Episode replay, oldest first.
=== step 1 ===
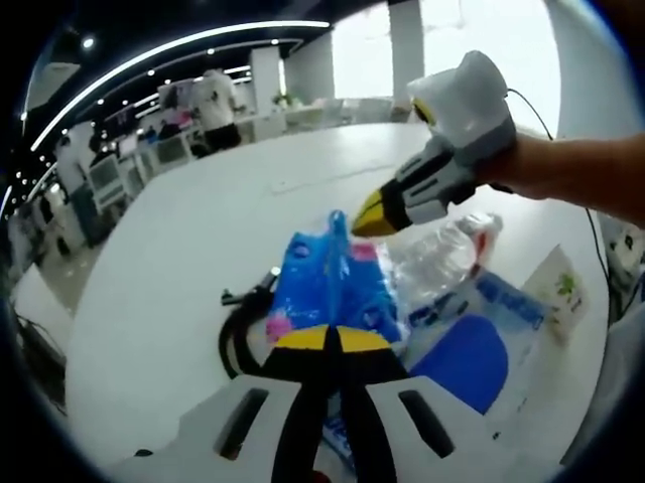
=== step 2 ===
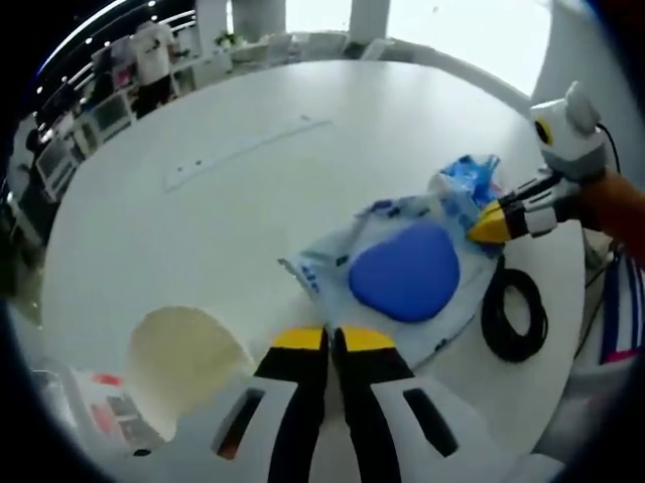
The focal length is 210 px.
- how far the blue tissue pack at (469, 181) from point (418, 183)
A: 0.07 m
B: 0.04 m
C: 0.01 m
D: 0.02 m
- A
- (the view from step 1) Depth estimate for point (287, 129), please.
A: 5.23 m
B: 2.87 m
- B
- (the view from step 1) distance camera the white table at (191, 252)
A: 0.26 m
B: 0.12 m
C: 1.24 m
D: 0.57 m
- A
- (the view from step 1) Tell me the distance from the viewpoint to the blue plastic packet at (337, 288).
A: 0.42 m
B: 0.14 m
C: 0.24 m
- B
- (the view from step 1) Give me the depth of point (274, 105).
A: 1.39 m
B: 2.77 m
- B
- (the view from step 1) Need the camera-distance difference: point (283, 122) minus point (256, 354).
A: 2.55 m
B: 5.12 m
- A
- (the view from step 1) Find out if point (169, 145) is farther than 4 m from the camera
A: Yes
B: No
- B
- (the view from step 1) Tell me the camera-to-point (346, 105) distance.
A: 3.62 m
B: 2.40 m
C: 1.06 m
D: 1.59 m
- B
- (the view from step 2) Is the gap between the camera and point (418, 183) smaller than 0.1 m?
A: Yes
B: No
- B
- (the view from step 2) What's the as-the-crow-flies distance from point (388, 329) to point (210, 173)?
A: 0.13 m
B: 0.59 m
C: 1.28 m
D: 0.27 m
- D
